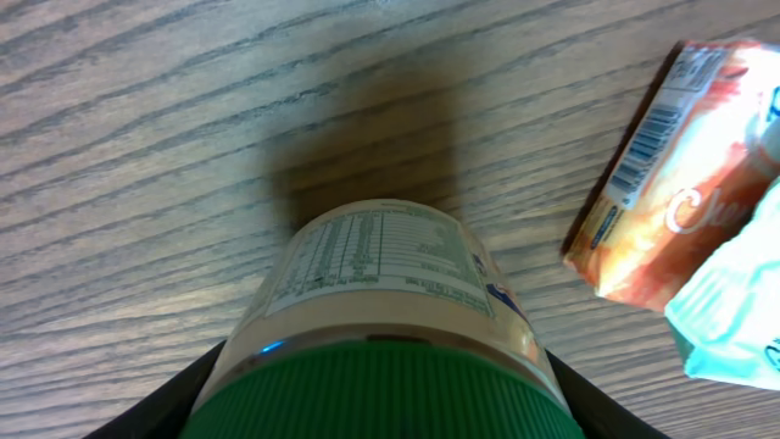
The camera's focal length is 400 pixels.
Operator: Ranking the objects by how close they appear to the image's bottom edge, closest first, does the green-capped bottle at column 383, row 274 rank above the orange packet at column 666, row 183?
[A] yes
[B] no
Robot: [A] yes
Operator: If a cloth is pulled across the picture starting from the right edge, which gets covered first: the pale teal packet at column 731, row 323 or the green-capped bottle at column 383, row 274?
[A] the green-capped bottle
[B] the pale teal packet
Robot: [B] the pale teal packet
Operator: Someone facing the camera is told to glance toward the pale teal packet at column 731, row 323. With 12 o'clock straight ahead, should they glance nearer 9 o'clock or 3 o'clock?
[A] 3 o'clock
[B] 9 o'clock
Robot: [B] 9 o'clock
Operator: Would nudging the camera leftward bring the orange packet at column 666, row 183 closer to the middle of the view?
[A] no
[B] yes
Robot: [A] no
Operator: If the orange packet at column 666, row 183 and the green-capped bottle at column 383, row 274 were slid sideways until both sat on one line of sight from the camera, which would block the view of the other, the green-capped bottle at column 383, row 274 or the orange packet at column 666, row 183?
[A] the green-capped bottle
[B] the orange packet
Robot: [A] the green-capped bottle
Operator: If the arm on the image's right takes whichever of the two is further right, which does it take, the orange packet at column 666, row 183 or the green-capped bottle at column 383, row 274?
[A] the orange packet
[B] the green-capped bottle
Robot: [A] the orange packet
